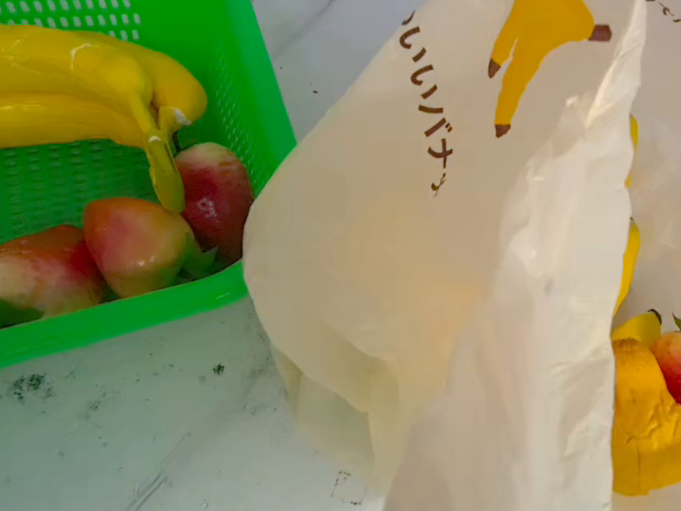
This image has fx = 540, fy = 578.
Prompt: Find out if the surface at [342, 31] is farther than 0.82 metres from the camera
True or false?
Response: False.

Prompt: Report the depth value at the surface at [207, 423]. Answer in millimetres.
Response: 368 millimetres.

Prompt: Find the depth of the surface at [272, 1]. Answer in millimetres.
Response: 503 millimetres.

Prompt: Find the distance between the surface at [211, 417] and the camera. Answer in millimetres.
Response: 370 millimetres.

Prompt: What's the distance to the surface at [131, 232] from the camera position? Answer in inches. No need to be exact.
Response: 13 inches.

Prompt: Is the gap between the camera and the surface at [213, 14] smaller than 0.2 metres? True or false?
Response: False.

